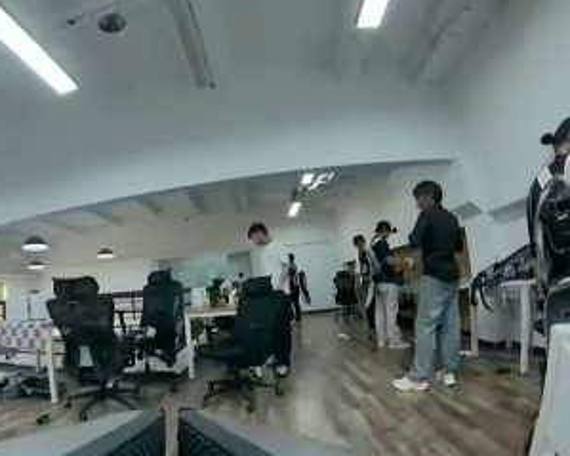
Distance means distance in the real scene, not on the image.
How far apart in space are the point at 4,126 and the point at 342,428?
5364 millimetres

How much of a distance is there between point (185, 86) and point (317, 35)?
1.644m

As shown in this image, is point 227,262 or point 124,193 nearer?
point 124,193

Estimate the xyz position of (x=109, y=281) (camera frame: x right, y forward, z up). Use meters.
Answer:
(-3.096, 4.391, -0.942)

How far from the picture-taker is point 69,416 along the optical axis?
1.439m

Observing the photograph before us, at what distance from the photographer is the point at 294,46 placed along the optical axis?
311.1cm

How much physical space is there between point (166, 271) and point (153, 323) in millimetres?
628

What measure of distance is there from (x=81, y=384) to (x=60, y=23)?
3.349m

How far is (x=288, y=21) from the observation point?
9.030 feet

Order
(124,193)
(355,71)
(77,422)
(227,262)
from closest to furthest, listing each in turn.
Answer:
(77,422) < (124,193) < (355,71) < (227,262)

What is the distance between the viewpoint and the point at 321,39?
3051mm

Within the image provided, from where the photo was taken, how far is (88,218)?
409.1 cm

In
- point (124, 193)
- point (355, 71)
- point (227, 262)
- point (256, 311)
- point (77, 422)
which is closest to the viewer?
point (77, 422)

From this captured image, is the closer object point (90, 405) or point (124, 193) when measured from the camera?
point (90, 405)

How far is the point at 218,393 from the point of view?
208.2cm

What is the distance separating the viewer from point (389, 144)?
3422 mm

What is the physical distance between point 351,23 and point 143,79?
240.2 centimetres

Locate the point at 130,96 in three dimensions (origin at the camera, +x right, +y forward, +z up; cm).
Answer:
(-186.3, 321.4, 179.6)

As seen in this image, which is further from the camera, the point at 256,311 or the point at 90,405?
the point at 256,311

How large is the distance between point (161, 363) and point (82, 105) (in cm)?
357.5

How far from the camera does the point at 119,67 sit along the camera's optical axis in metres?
2.756

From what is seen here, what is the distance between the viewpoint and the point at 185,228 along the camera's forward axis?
5294 millimetres

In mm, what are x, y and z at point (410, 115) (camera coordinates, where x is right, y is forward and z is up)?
(1555, 3532, 1332)
